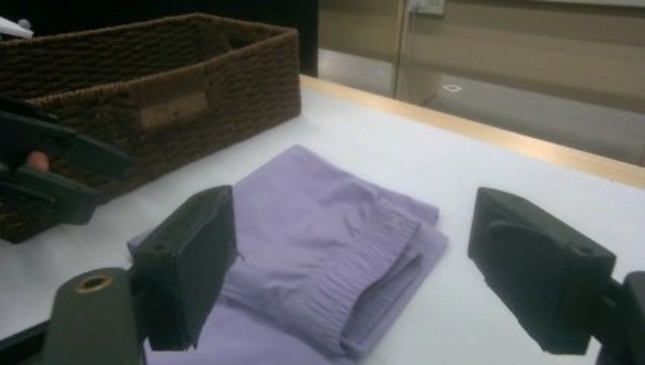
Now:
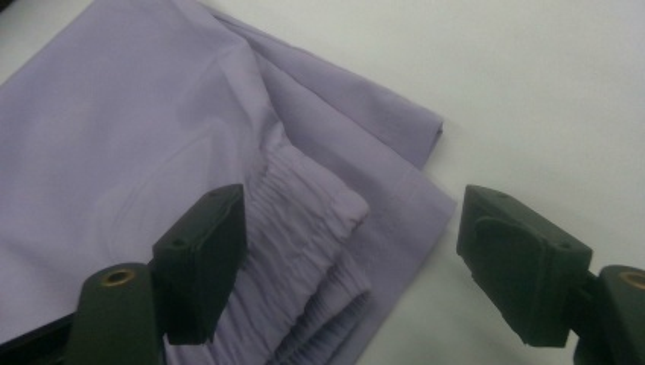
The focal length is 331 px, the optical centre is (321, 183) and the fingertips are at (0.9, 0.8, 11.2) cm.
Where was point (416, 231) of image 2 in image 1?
[433, 246]
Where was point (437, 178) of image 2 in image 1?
[439, 230]
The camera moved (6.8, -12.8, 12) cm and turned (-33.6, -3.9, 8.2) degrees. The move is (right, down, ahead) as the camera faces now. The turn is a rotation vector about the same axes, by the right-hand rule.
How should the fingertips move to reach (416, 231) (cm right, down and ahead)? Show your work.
In image 1: (433, 246)
Lens distortion: small
Corrected for the turn = (433, 246) rotated by (33.6, 3.9, -8.2) degrees = (463, 22)
Disparity in y = 22 − 231 = -209 px
Pixels from centre = 22 − 183 = -161 px
Depth = (focal length × move down − pixels from centre × move ahead) / disparity = (331 × (-12.8) − (-161) × 12) / (-209) = (-4236.8 − (-1932)) / (-209) = -2304.8 / (-209) = 11.0 cm
Right of the camera = (x − centre x) × depth / focal length = (416 − 321) × 11.0 / 331 = 3.2 cm
Down from the camera = (y − centre y) × depth / focal length = (231 − 183) × 11.0 / 331 = 1.6 cm
Offset = (right, down, depth) − fingertips = (3.2, 1.6, 11.0) − (0.9, 0.8, 11.2) = (2.3, 0.8, -0.2) cm
Between the fingers? maybe
